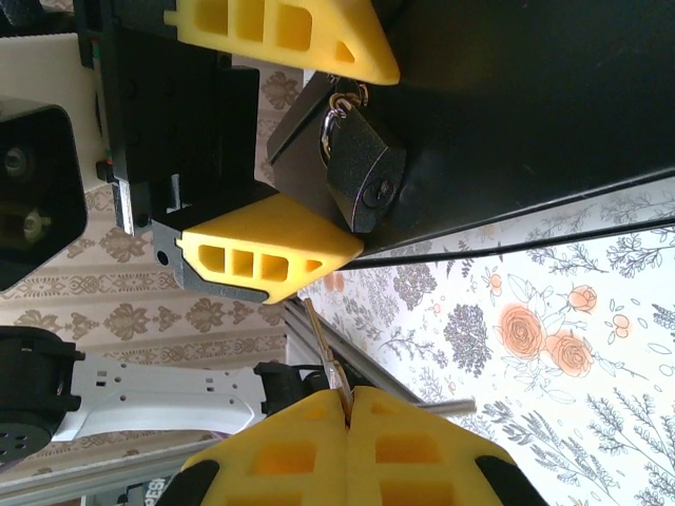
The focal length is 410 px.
Q: For this image, determine the depth of the keyhole at [375, 193]. [inches] Round it.
A: 5
Q: Depth to the spot at pixel [473, 342], please. [inches] Round it.
A: 14
Q: From where this photo was taken, how far away is the spot at pixel [18, 121]? [inches] Round it.
A: 4
Q: The spot at pixel [94, 335] or the spot at pixel [285, 439], which one's closer?
A: spot at pixel [285, 439]
Q: Need depth of the spot at pixel [597, 277] from the camera. [inches] Round it.
A: 10
Q: how far is the keyhole at [375, 193] from the spot at pixel [633, 166] in real life
[inches] Round it.
A: 3
Q: I want to know how far the spot at pixel [633, 166] is from the camera. [inches] Round it.
A: 3
